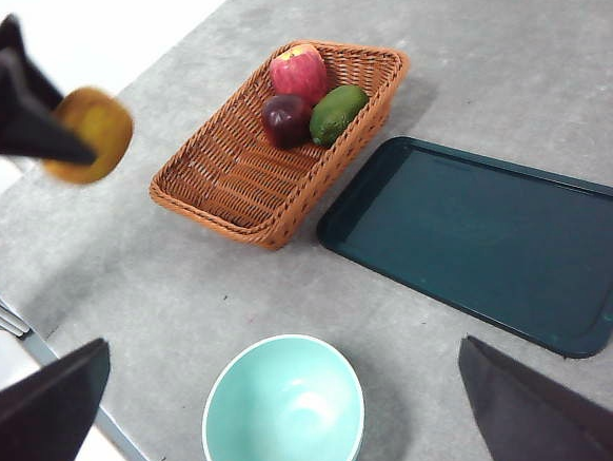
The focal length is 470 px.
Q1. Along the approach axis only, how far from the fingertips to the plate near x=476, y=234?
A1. 11.7 inches in the pointing direction.

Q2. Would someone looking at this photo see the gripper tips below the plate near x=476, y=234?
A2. Yes.

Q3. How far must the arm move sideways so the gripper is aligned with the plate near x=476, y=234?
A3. My estimate is 6.8 inches to the right.

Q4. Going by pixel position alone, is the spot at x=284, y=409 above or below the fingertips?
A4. The spot at x=284, y=409 appears below the fingertips in the picture.

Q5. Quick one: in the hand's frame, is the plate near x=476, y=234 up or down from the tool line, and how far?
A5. You'd move 3.2 inches down.

